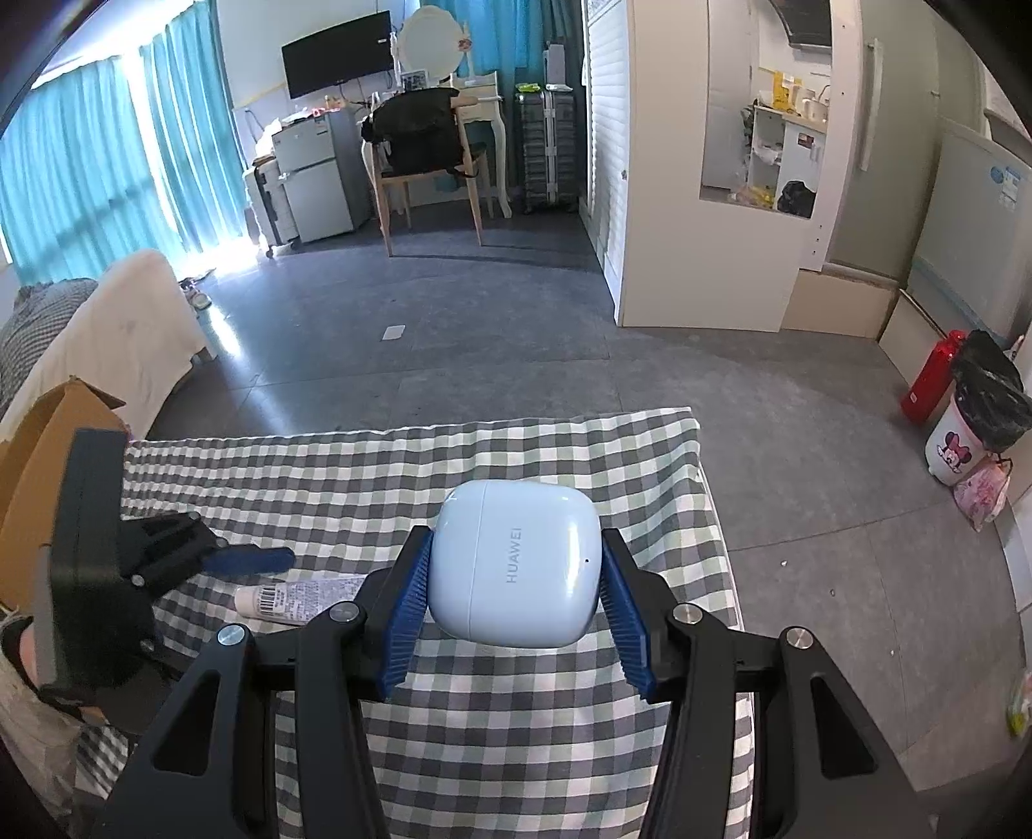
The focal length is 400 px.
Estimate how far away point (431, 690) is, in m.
0.163
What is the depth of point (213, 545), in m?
0.173
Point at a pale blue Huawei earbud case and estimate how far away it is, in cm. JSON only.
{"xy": [516, 561], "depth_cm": 9.9}
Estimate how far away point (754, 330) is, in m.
1.167
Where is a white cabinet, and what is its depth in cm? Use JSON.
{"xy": [702, 193], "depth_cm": 83.8}
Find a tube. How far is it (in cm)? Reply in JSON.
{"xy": [302, 596], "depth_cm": 18.6}
